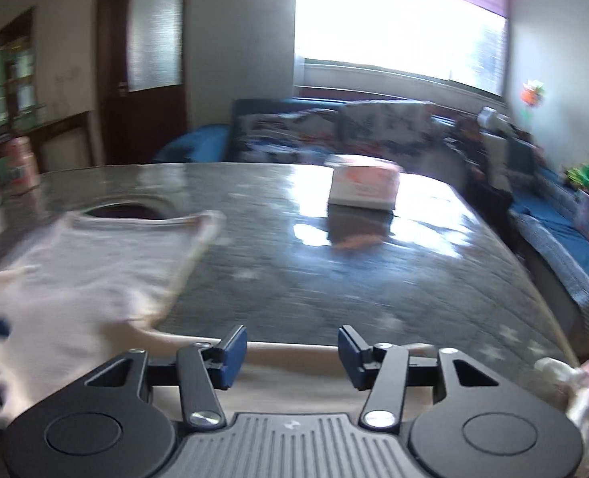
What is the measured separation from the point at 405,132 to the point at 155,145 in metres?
1.916

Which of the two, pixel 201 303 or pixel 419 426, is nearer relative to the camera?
pixel 419 426

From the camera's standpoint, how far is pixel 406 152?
1729mm

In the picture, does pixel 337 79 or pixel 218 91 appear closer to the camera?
pixel 218 91

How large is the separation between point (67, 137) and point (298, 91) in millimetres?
1934

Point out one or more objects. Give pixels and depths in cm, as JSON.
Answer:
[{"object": "grey quilted table", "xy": [372, 279], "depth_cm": 29.3}, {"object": "cream sleeve", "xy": [292, 369], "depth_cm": 19.4}, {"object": "pink-and-white package", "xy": [364, 186], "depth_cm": 42.6}, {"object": "sofa", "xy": [331, 134], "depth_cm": 176.0}]

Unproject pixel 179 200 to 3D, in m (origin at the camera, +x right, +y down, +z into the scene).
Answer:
(-0.183, -0.063, 0.449)

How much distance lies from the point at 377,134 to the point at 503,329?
5.574 ft

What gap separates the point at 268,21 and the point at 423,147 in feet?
4.351

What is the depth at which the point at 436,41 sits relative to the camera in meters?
2.116

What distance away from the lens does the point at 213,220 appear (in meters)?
0.377

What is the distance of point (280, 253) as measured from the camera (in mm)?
328

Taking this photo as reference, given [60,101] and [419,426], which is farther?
[60,101]

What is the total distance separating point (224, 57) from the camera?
174.4 cm

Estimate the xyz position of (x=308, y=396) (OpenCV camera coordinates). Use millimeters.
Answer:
(10, 104, 178)

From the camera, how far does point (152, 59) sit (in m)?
1.988

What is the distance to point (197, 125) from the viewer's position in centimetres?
197.6

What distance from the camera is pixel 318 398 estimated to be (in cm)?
17.6
